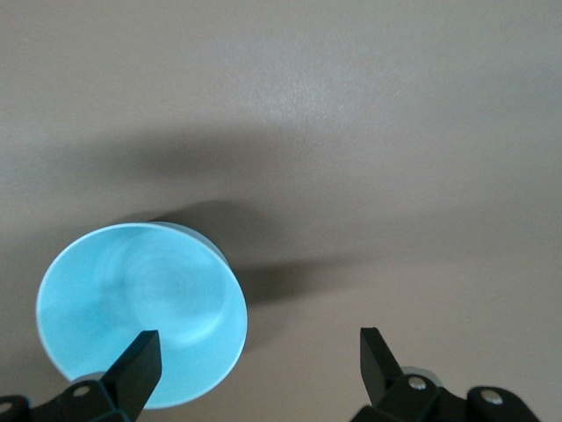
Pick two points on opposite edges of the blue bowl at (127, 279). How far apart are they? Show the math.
Real span ≈ 12.1 cm
Opposite edges: (45, 274), (243, 345)
Span in pixels = √((243 − 45)² + (345 − 274)²) = 210 px
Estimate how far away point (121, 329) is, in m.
0.241
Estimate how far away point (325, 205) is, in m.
0.234
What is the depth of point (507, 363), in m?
0.275
